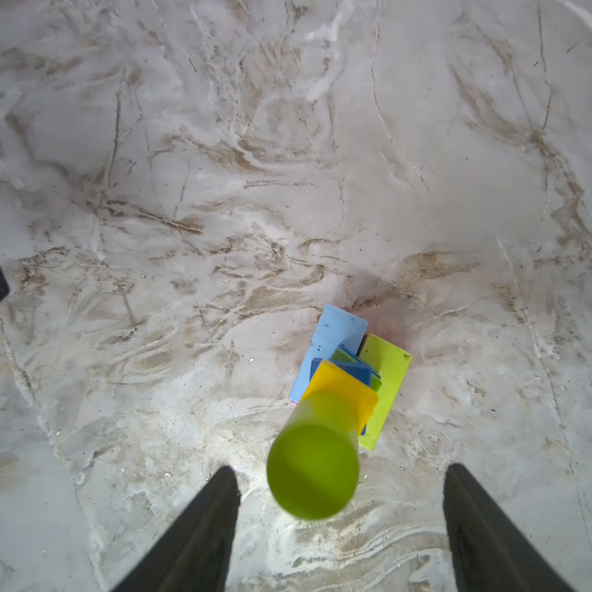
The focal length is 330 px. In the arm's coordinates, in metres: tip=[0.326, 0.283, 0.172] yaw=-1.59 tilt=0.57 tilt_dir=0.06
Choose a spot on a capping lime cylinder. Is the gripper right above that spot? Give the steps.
Capping lime cylinder: at (313, 471)
Where the gripper would land: (340, 469)
Offset right in the picture: about -0.008 m
Offset up in the picture: about 0.000 m
Picture right, in the arm's axes = (cos(yaw), sin(yaw)) = (cos(-1.59), sin(-1.59)) = (-0.019, -1.000)
Picture up, in the arm's axes = (-sin(yaw), cos(yaw)) = (1.000, -0.019)
Move = offset right * picture right + offset up * picture up = -0.008 * (-0.019, -1.000) + 0.000 * (1.000, -0.019) = (0.000, 0.008) m
Goal = tip + move = (0.326, 0.283) + (0.000, 0.008) = (0.326, 0.291) m
Distance to move = sqrt(0.000^2 + 0.008^2) = 0.008 m
Lined up (within 0.02 m)? 0.008 < 0.02, so yes
